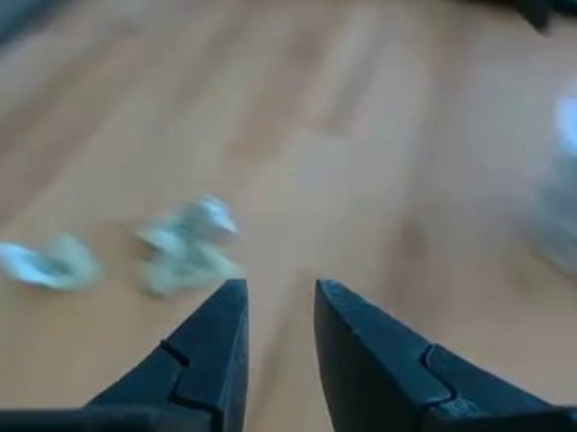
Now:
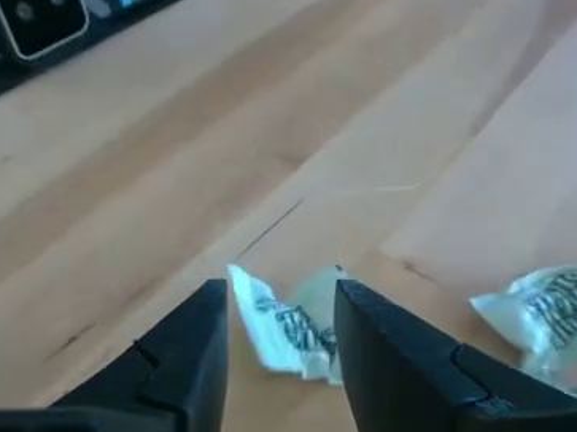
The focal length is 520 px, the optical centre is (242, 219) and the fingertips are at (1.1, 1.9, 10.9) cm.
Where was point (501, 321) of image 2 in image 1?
[153, 239]
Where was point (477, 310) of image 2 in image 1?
[139, 235]
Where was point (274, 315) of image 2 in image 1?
[30, 261]
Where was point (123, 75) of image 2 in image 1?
out of view
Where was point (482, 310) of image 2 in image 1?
[142, 235]
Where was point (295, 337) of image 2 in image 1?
[43, 269]
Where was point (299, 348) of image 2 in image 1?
[46, 274]
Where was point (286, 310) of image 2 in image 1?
[37, 257]
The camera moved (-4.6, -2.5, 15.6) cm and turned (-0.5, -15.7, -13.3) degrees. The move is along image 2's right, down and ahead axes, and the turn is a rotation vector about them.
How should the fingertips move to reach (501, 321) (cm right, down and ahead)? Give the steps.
Same point in image 1: (153, 239)
Lens distortion: small
Without the rotation = (153, 239) rotated by (0.5, 15.7, 13.3) degrees = (294, 230)
Disparity in x = 294 - 501 = -207 px
Pixels from centre = 294 - 242 = 52 px
Depth = (focal length * move right - pixels from centre * move ahead) / disparity = (520 * (-4.6) - 52 * 15.6) / (-207) = (-2392 - 811.2) / (-207) = -3203.2 / (-207) = 15.5 cm
Right of the camera = (x - centre x) * depth / focal length = (501 - 242) * 15.5 / 520 = 7.7 cm
Down from the camera = (y - centre y) * depth / focal length = (321 - 219) * 15.5 / 520 = 3.0 cm
From the fingertips = (right, down, depth) - fingertips = (7.7, 3.0, 15.5) - (1.1, 1.9, 10.9) = (6.6, 1.1, 4.6) cm
Would the fingertips close on that exact spot? no
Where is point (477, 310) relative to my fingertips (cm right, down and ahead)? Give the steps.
Same point in image 1: (139, 235)
Lens distortion: small
Without the rotation = (139, 235) rotated by (0.5, 15.7, 13.3) degrees = (281, 223)
Disparity in x = 281 - 477 = -196 px
Pixels from centre = 281 - 242 = 39 px
Depth = (focal length * move right - pixels from centre * move ahead) / disparity = (520 * (-4.6) - 39 * 15.6) / (-196) = (-2392 - 608.4) / (-196) = -3000.4 / (-196) = 15.3 cm
Right of the camera = (x - centre x) * depth / focal length = (477 - 242) * 15.3 / 520 = 6.9 cm
Down from the camera = (y - centre y) * depth / focal length = (310 - 219) * 15.3 / 520 = 2.7 cm
From the fingertips = (right, down, depth) - fingertips = (6.9, 2.7, 15.3) - (1.1, 1.9, 10.9) = (5.8, 0.8, 4.4) cm
Would the fingertips close on that exact spot? no
